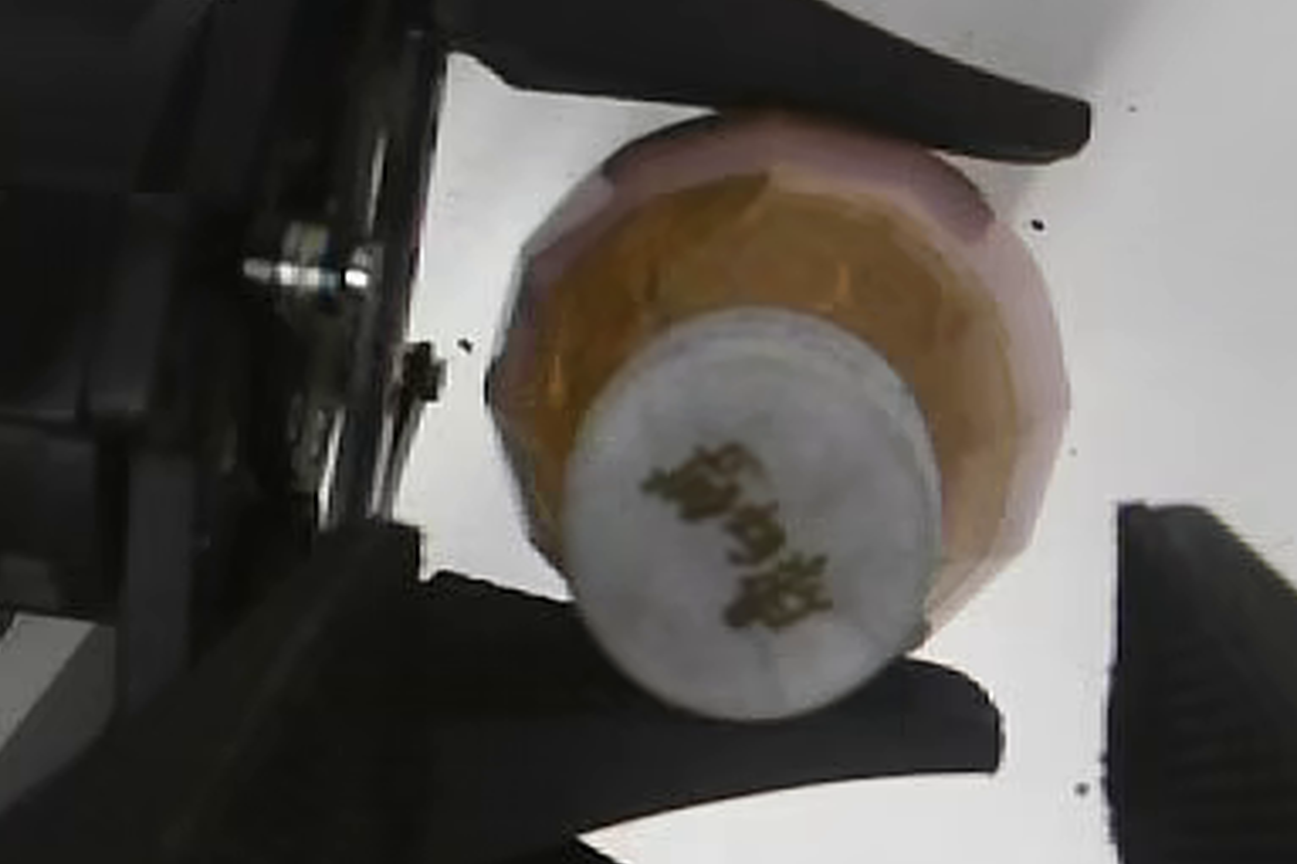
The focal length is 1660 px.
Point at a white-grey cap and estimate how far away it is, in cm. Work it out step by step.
Pixel: (753, 509)
Edge pixels: (751, 310), (751, 716)
Size in pixels = 716 - 310 = 406 px
Physical size ≈ 3.0 cm
Distance from the camera = focal length × physical size / size in pixels = 1660 × 3.0 / 406 = 12.3 cm
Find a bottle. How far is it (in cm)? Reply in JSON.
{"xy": [773, 387], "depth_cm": 12.3}
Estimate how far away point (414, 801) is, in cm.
11.7
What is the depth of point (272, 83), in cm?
15.1
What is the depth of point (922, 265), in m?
0.165
